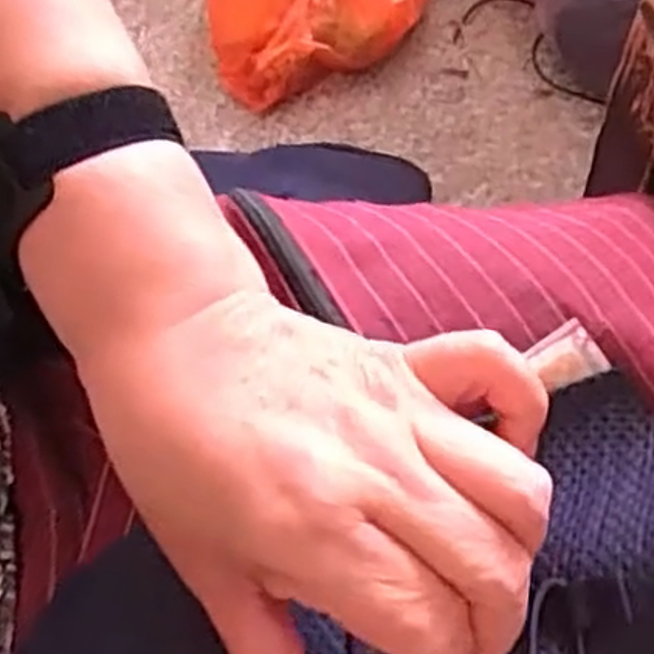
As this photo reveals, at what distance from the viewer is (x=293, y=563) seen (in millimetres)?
260

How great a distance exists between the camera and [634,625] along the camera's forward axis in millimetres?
279

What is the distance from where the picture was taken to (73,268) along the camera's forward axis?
0.301 m

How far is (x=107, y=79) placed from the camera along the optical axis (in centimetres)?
31.0

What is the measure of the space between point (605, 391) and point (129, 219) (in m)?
0.164

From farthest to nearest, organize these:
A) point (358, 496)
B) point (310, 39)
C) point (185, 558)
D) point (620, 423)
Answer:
point (310, 39)
point (620, 423)
point (185, 558)
point (358, 496)

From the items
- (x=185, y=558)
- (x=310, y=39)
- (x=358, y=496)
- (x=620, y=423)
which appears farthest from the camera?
(x=310, y=39)

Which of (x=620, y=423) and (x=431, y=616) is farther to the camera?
(x=620, y=423)

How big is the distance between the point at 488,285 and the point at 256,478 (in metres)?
0.122

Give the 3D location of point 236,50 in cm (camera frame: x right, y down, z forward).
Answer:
(-8.7, -26.4, 91.0)

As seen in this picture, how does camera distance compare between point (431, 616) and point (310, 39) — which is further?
point (310, 39)

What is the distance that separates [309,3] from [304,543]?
73.7cm

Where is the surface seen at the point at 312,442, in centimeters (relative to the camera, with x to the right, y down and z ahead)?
(-0.4, 3.0, 26.9)

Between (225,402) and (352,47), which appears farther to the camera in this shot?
(352,47)

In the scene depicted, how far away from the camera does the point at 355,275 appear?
1.167 feet

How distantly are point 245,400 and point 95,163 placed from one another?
0.086 meters

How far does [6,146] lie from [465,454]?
0.547 feet

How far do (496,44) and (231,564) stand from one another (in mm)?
775

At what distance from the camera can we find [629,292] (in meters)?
0.334

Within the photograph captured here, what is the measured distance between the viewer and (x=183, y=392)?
27.9cm

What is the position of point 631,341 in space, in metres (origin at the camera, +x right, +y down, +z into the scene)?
(0.102, 0.005, 0.324)

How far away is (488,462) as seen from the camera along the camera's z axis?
0.273 metres

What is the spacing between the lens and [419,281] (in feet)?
1.154
